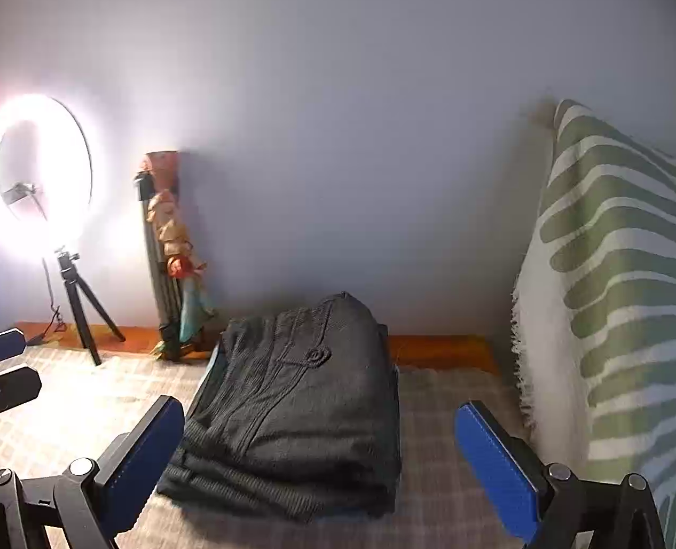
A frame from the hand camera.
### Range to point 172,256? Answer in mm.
410

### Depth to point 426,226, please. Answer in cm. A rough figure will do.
42

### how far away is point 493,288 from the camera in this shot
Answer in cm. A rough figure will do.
46

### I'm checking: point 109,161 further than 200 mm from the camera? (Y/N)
Y

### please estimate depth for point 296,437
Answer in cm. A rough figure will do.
27

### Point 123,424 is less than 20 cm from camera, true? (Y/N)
N

